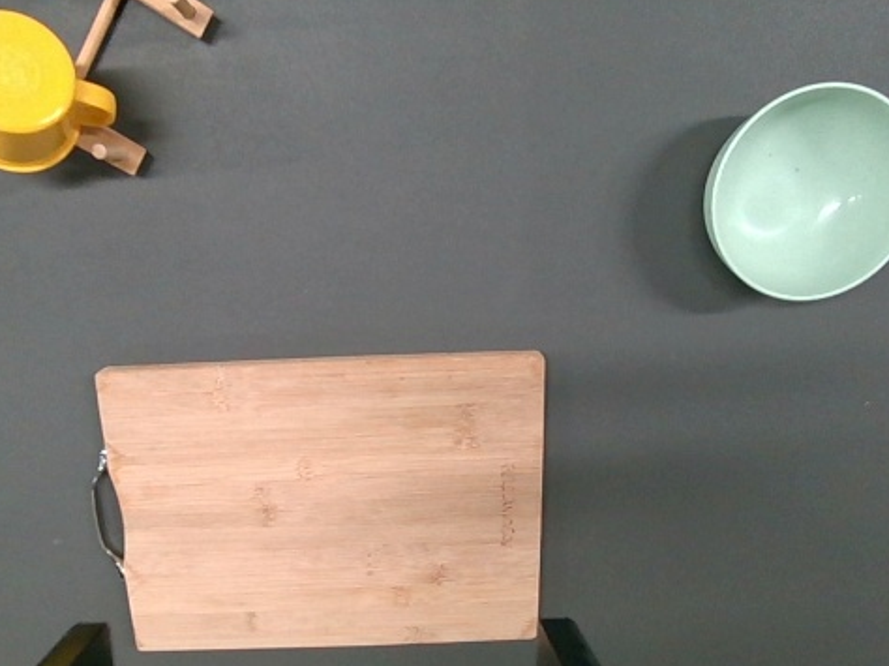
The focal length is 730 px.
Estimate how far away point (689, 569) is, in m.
0.589
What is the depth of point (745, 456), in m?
0.564
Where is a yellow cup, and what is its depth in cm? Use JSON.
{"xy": [12, 90], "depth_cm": 39.4}
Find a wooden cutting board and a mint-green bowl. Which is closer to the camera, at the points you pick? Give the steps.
Wooden cutting board: pixel (321, 498), depth ≈ 56.1 cm
Mint-green bowl: pixel (813, 190), depth ≈ 50.1 cm
Compare the depths: 50.1 < 56.1
Answer: mint-green bowl
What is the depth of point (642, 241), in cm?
52.0
